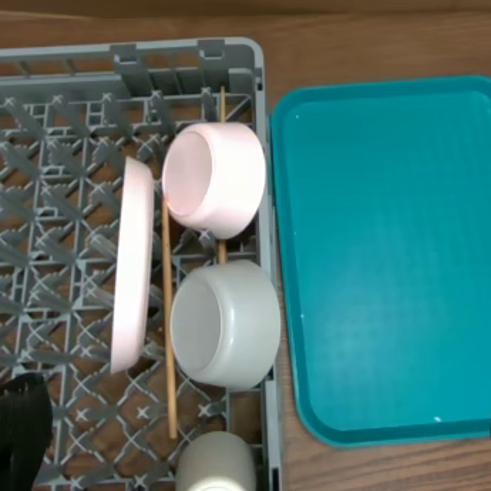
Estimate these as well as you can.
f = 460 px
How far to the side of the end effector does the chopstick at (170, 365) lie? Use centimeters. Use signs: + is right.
-9.9
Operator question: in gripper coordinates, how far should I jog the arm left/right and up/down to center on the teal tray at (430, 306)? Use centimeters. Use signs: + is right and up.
[+16.9, -21.8]
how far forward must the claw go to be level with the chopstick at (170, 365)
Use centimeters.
26.9
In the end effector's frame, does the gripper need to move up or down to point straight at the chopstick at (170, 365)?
down
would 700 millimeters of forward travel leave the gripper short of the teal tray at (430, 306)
no
